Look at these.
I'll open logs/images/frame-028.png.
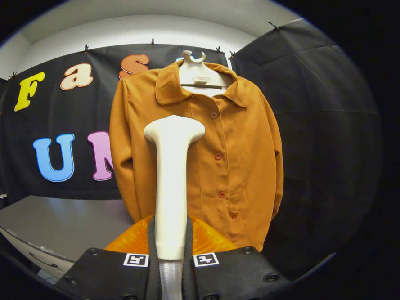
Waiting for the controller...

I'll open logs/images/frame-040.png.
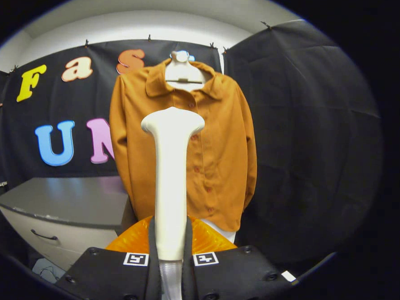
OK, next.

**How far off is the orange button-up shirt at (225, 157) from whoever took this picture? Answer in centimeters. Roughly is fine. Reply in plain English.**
That's 45 centimetres.

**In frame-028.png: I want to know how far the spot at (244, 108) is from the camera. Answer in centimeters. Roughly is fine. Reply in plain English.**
The spot at (244, 108) sits about 34 centimetres away.

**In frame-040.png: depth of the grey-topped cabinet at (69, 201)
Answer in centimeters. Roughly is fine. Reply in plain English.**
Somewhere near 25 centimetres.

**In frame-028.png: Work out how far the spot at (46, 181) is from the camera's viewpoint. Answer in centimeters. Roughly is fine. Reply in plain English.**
I'd say 48 centimetres.

